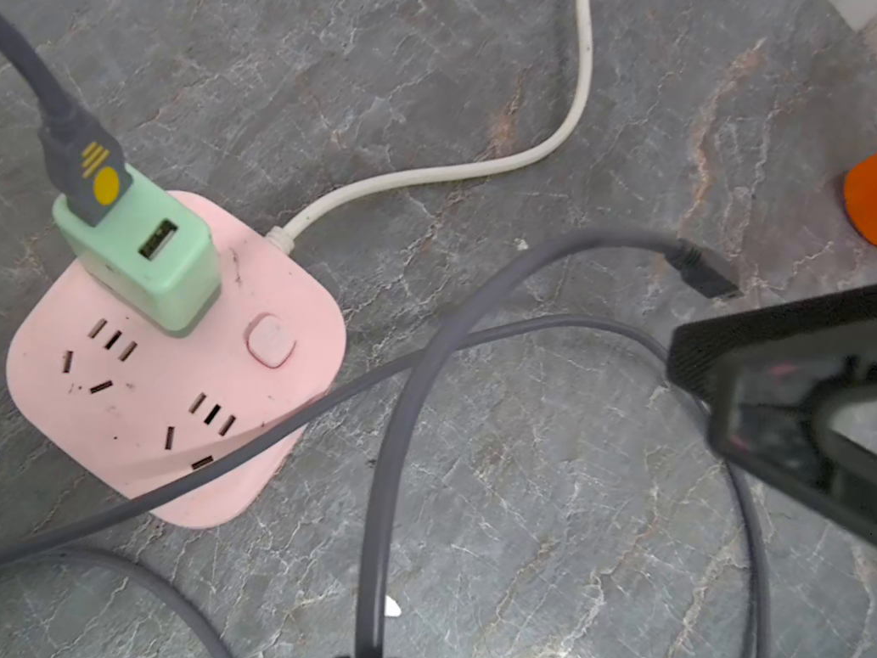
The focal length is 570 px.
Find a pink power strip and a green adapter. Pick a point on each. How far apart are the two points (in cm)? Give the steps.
Pink power strip: at (143, 400), depth: about 19.1 cm
Green adapter: at (143, 251), depth: about 15.7 cm
Offset in the image plane: about 4.2 cm
Depth offset = 19.1 - 15.7 = 3.4 cm
Distance = sqrt(offset in the image plane^2 + depth offset^2) = sqrt(4.2^2 + 3.4^2) = 5.4 cm
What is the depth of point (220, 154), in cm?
24.9
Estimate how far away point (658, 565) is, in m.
0.247
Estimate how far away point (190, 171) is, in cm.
24.4
